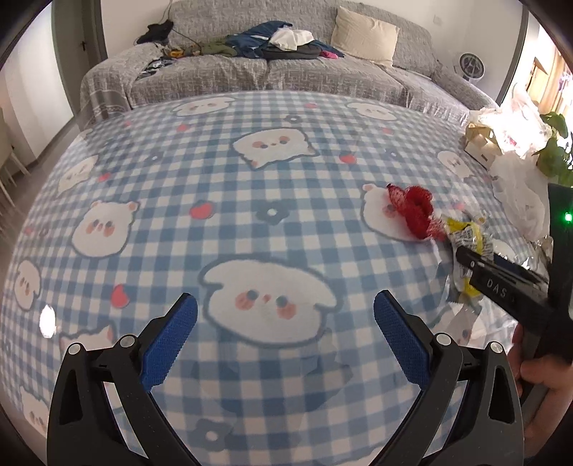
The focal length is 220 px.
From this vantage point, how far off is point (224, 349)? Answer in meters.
0.141
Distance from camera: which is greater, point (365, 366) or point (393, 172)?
point (393, 172)
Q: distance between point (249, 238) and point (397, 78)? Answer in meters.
1.232
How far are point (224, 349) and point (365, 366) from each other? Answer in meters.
0.107
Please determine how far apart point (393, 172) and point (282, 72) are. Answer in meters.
0.744
